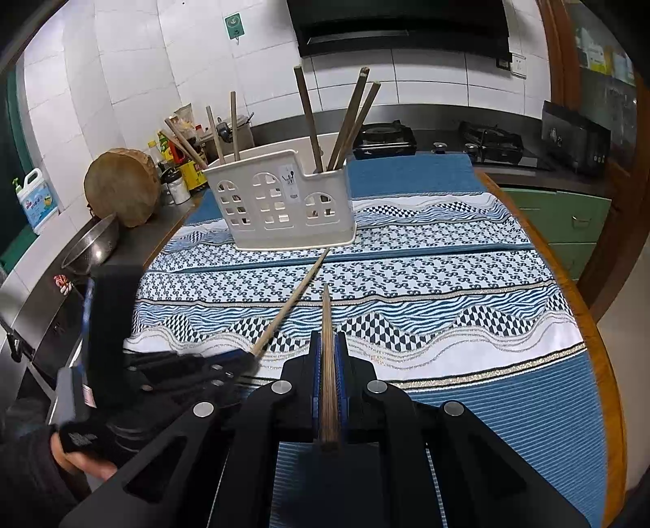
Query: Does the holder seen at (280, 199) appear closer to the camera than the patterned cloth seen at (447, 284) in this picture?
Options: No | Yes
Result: No
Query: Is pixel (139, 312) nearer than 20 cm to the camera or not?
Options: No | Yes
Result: No
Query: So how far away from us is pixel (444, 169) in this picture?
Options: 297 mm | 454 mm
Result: 454 mm
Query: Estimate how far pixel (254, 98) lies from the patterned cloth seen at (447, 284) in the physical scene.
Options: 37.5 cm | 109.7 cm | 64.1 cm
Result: 109.7 cm
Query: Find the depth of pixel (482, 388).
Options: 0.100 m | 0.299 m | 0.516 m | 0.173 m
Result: 0.173 m
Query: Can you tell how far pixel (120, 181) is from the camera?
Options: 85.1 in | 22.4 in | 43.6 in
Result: 22.4 in
